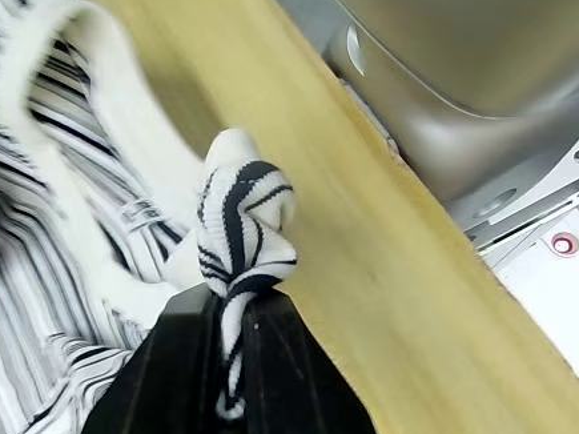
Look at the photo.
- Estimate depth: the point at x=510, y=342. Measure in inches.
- ~6.0 inches
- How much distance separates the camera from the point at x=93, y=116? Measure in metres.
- ~0.161 metres
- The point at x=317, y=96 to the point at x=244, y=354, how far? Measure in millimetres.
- ~173 millimetres
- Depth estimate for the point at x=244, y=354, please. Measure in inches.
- ~2.4 inches
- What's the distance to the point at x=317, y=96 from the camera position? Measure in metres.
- ~0.213 metres
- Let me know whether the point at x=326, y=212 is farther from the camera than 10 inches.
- no
